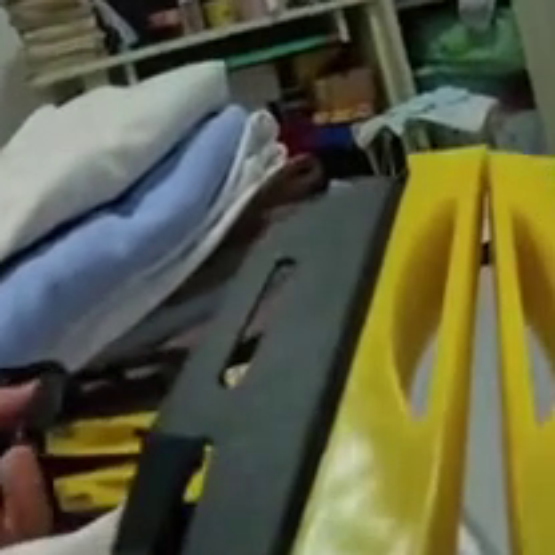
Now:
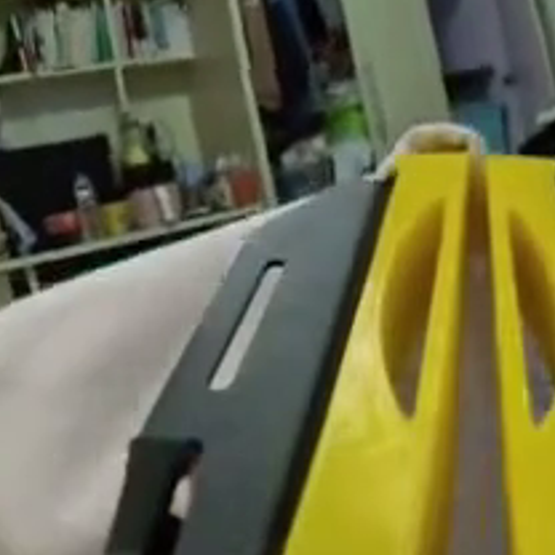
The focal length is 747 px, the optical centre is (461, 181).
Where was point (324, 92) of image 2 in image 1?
out of view
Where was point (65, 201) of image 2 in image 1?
out of view
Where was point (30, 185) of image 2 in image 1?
out of view
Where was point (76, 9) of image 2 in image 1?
out of view
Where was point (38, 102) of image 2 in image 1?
out of view
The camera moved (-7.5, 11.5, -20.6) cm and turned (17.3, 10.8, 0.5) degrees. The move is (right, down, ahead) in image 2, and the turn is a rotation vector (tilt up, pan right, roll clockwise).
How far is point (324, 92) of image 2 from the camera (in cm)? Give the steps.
In image 1: out of view, so can't triangulate
Depth by eye ≈ 476.4 cm
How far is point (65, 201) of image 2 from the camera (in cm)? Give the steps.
In image 1: out of view, so can't triangulate
Depth by eye ≈ 395.5 cm
